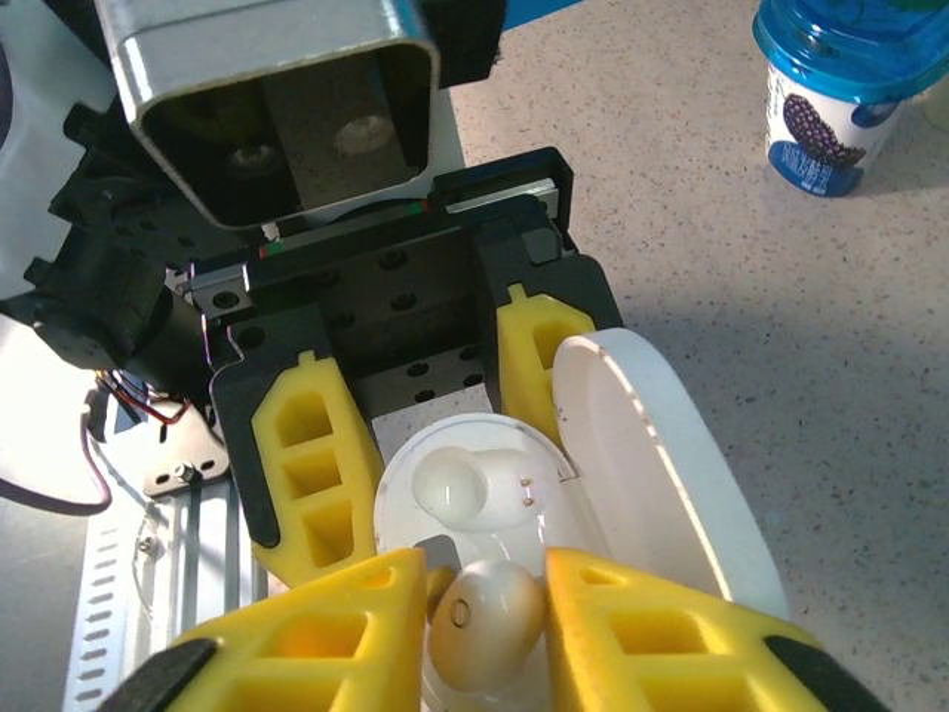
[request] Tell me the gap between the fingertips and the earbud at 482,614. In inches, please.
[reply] 0.4 inches.
